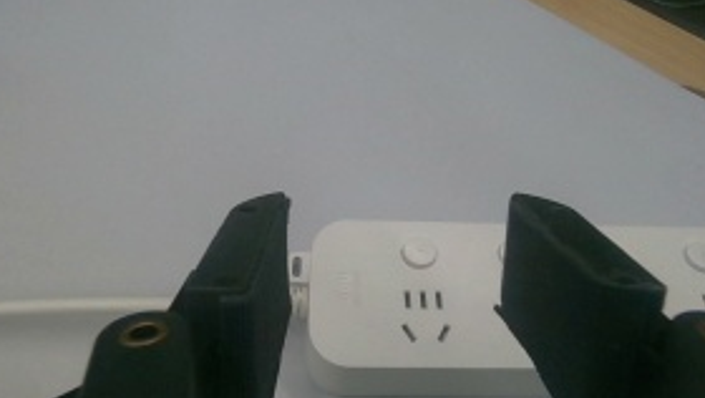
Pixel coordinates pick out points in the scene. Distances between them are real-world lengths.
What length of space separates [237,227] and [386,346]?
133mm

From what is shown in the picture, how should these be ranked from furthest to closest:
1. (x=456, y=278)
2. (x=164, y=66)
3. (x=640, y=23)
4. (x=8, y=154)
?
(x=640, y=23) > (x=164, y=66) > (x=8, y=154) > (x=456, y=278)

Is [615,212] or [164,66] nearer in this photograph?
[615,212]

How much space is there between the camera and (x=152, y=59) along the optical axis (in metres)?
0.34

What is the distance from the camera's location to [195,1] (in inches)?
15.17

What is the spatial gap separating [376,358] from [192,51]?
242mm

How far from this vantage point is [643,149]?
326 millimetres

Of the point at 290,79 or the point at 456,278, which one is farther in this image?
the point at 290,79

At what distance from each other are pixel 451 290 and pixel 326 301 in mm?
52

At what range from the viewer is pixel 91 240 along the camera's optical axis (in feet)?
0.86

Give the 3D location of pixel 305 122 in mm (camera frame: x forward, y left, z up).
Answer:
(321, 27, 45)

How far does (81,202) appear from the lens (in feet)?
0.90

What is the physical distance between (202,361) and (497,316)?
168 mm

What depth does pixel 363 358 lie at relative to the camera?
0.20 metres

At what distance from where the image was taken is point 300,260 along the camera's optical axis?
25.5cm

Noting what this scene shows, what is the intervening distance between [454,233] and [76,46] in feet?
0.89

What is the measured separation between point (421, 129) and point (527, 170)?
0.210ft

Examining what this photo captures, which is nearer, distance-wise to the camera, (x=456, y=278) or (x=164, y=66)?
(x=456, y=278)

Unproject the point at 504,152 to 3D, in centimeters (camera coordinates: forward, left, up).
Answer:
(31.8, -8.8, 2.7)

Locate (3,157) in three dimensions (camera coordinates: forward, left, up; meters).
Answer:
(0.287, 0.187, 0.022)

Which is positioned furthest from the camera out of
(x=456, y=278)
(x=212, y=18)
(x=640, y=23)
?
(x=640, y=23)

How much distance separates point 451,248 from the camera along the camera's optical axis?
237 mm

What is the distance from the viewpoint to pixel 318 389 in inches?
8.93
